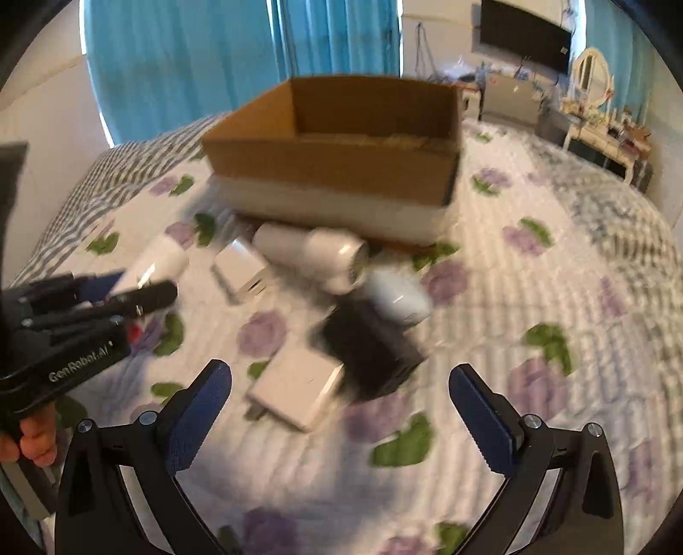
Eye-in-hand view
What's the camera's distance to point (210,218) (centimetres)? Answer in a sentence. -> Relative to the camera, point (210,218) sits at a depth of 26.9 cm.
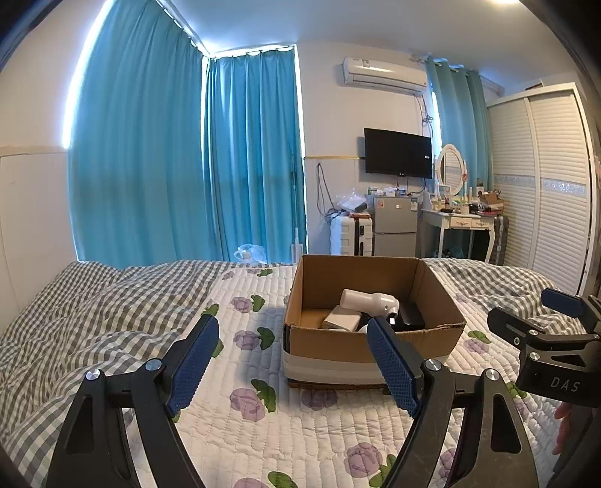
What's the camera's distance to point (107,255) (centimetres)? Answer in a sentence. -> Relative to the camera, point (107,255) sits at a depth of 86.8 cm.
